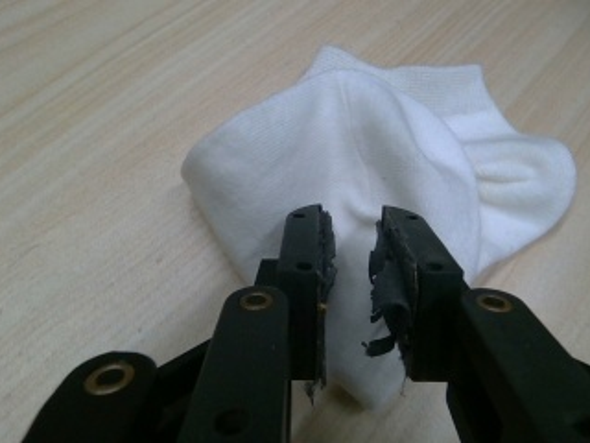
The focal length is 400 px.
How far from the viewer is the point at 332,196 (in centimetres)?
10.1

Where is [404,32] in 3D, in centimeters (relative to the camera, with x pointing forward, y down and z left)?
(15.9, -7.6, -4.5)

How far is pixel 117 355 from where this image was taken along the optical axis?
0.203ft

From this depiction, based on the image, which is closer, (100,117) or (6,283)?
(6,283)

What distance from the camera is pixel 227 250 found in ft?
0.374

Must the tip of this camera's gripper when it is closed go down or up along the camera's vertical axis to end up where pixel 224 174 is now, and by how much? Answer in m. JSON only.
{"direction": "up", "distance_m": 0.018}

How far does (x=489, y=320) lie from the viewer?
0.062 meters

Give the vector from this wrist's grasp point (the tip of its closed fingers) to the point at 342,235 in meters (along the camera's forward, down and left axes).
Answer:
(-0.013, -0.004, 0.005)

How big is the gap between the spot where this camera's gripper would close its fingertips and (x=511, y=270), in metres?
0.051

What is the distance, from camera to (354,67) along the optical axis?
0.473 feet

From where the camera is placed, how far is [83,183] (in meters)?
0.125

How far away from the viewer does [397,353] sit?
89 millimetres

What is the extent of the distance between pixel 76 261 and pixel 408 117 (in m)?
0.100

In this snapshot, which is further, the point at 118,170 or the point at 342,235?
the point at 118,170

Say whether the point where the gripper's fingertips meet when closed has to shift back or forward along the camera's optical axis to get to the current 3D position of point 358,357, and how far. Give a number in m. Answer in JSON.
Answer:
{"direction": "back", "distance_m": 0.024}

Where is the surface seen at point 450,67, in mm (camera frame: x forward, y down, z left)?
(140, -55, -56)

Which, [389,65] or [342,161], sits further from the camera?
[389,65]

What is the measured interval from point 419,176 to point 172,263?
0.072 m

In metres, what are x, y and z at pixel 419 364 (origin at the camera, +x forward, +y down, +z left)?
(0.073, 0.027, -0.023)

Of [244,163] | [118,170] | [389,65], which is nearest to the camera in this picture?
[244,163]

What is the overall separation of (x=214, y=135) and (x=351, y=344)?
0.056 metres

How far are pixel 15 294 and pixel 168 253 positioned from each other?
4.0 centimetres

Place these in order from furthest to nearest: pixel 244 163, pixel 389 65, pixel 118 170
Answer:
pixel 389 65 > pixel 118 170 > pixel 244 163

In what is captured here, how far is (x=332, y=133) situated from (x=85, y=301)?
8.0 centimetres

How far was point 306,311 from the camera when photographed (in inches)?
2.84

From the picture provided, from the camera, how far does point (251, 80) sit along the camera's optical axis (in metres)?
0.145

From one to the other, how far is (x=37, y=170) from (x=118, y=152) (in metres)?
0.024
